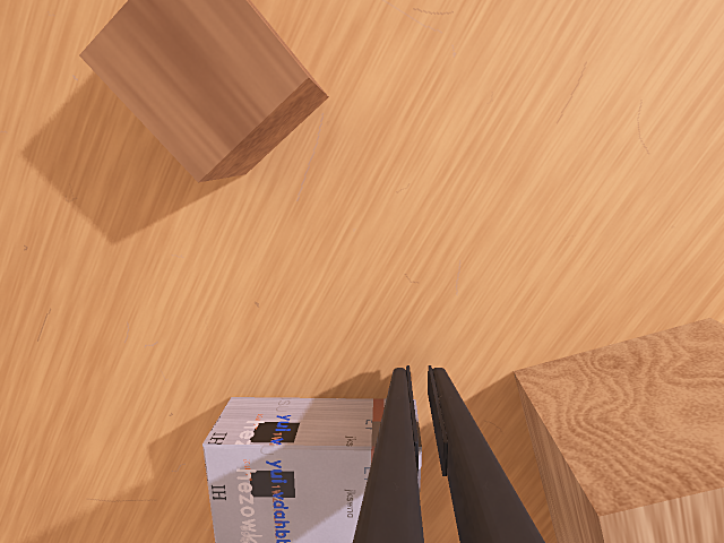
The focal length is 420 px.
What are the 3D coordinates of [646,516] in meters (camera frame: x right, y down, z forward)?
(0.055, 0.048, 0.079)

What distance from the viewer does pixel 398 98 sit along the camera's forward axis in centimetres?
11.2

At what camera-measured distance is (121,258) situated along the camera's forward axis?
12.9 centimetres

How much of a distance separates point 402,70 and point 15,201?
0.384 feet

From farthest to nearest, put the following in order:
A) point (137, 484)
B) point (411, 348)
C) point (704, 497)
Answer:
point (137, 484) → point (411, 348) → point (704, 497)

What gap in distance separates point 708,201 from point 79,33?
0.18m

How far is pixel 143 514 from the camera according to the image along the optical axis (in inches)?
6.14

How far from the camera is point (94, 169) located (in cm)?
12.2

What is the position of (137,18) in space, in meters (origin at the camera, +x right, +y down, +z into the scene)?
(-0.043, -0.048, 0.081)

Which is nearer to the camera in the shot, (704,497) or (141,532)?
(704,497)

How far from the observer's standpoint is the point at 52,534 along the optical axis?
16.1cm

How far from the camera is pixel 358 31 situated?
0.11 metres

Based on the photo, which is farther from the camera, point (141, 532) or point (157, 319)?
point (141, 532)

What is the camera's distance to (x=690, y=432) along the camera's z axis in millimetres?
89

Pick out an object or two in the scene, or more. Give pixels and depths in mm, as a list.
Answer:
- cube [205,80]: 84 mm

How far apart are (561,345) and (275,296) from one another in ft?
0.30

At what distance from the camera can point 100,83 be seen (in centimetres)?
11.5

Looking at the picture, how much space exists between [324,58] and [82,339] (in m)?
0.11
